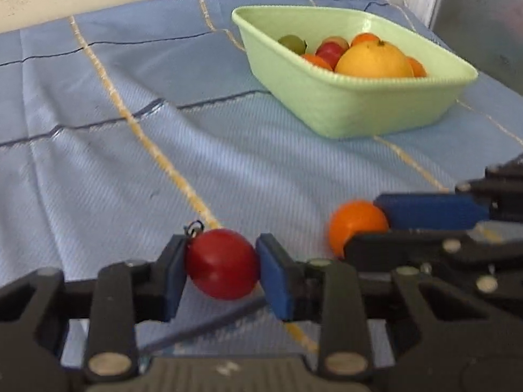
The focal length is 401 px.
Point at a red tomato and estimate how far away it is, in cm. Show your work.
Position in the image: (222, 264)
Edges: (223, 228), (223, 301)
Apparent size = 301 − 228 = 73 px
Actual size ≈ 2.6 cm
Depth = focal length × actual size ÷ apparent size = 401 × 2.6 ÷ 73 = 14.3 cm
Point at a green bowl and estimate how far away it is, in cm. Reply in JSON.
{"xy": [357, 100], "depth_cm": 23.9}
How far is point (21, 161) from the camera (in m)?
0.219
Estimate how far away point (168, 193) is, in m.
0.210
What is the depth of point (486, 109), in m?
0.353
